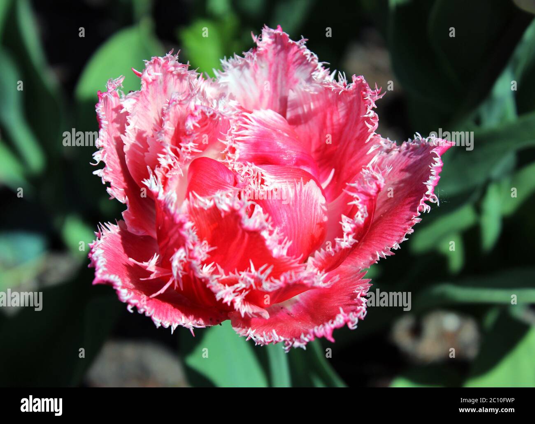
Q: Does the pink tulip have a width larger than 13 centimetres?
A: no
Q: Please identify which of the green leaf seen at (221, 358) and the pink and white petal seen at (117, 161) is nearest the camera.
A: the pink and white petal
